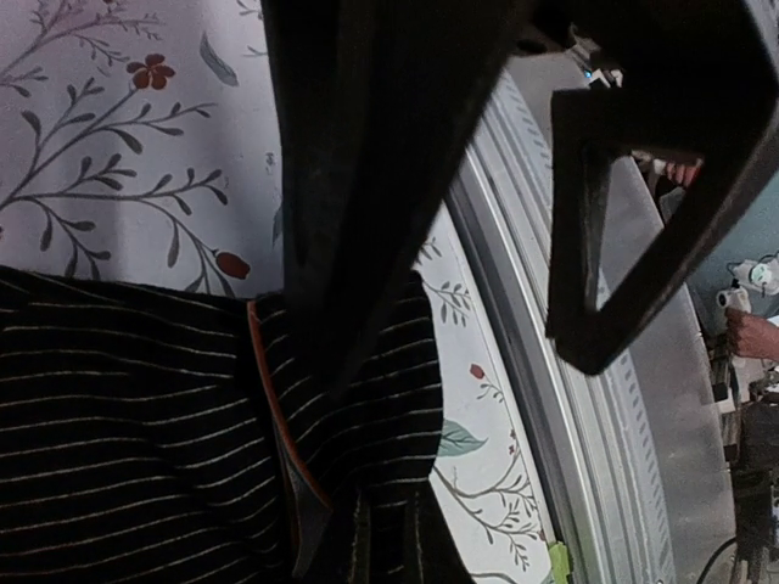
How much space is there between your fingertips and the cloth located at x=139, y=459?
about 60 mm

